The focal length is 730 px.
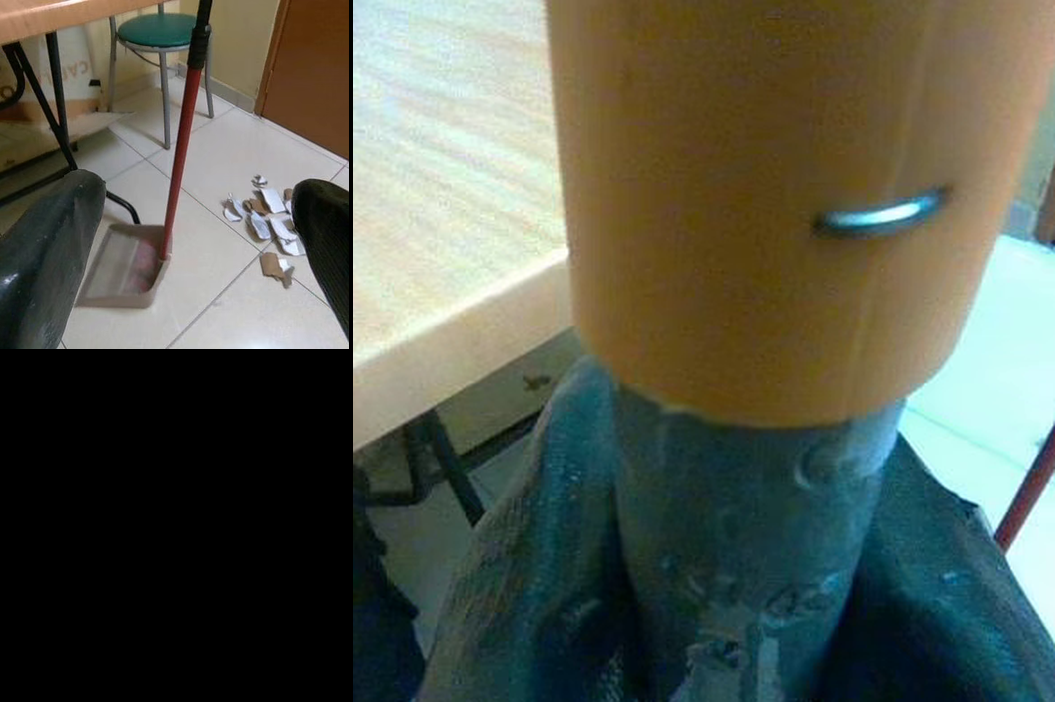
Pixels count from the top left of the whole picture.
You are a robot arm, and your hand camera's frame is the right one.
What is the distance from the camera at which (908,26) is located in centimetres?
4.4

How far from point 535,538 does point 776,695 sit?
2.7cm

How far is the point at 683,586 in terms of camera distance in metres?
0.061

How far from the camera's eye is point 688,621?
0.205 feet

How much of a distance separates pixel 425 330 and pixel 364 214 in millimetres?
61

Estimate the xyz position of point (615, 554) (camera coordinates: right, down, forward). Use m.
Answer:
(-0.008, 0.018, 0.063)

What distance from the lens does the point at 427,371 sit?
0.526 feet

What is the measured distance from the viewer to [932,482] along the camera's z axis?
7.2 centimetres

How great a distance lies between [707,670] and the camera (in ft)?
0.214

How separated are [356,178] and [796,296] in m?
0.201

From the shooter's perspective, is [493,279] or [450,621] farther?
[493,279]

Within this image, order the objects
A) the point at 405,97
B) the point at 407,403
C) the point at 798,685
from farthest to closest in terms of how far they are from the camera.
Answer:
the point at 405,97
the point at 407,403
the point at 798,685

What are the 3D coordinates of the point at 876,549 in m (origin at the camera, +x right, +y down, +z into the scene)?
(0.015, 0.017, 0.064)

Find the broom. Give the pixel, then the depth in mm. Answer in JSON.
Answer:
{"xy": [752, 195], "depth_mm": 50}

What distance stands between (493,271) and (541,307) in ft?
0.047

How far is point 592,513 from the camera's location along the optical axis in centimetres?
6.5

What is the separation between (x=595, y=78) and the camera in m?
0.050

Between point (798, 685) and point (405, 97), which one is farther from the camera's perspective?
point (405, 97)
